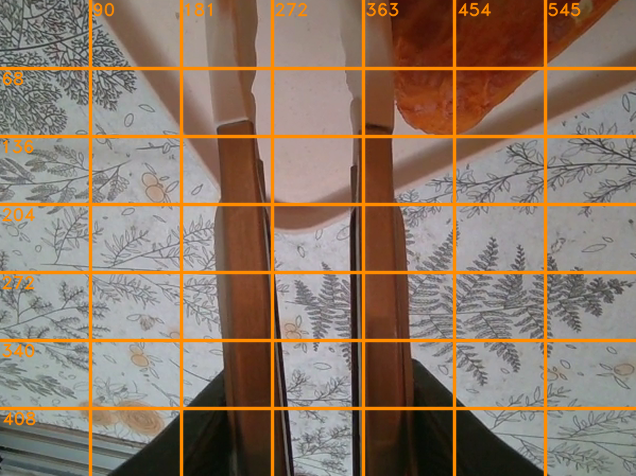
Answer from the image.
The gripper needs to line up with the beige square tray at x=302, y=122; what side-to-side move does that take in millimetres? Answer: left: 7
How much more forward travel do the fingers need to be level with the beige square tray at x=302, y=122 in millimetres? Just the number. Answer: 108
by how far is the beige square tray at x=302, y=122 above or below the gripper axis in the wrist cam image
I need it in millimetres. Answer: up: 38
